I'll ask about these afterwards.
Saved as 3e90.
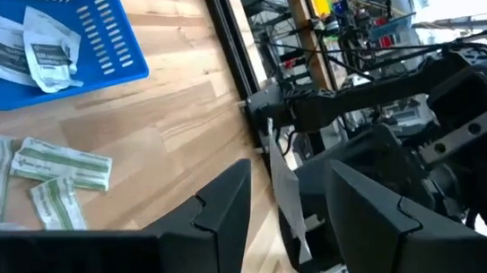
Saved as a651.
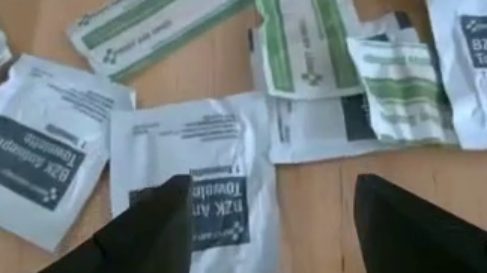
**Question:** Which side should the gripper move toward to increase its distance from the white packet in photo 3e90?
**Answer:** right

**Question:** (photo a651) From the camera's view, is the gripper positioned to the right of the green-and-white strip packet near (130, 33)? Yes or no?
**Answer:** yes

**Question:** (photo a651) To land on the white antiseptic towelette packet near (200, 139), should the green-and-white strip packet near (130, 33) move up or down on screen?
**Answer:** down

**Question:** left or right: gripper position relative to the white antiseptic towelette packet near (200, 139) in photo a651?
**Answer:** right

